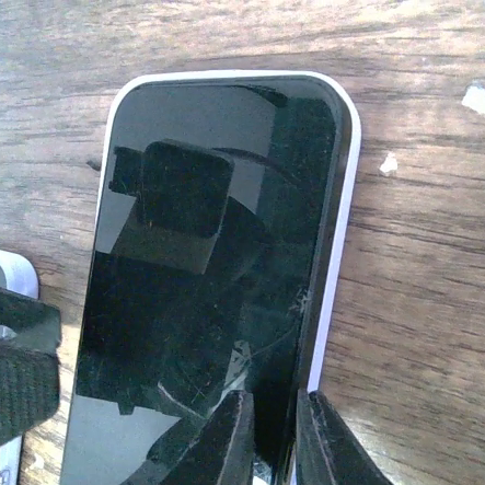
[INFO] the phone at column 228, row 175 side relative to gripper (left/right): left
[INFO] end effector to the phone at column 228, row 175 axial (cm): 3.1
